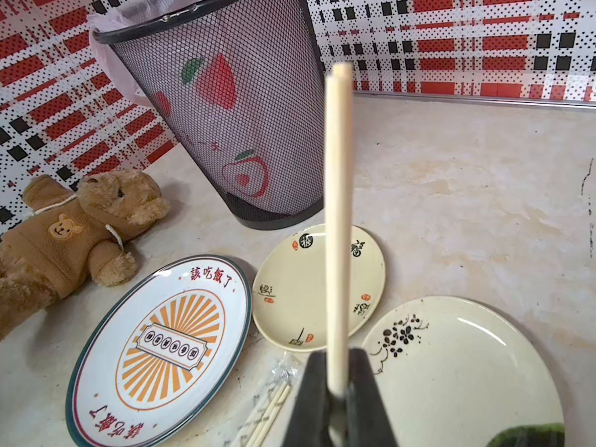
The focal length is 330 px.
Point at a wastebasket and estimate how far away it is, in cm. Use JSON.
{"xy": [221, 60], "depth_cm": 31.1}
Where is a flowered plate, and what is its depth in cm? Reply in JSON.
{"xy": [469, 397], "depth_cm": 26.3}
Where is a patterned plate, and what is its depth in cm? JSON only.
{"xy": [160, 352], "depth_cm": 36.1}
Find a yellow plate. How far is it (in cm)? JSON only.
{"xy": [290, 316], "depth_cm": 35.5}
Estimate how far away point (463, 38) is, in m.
0.560
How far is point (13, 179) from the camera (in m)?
0.581
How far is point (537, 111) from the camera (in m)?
0.506
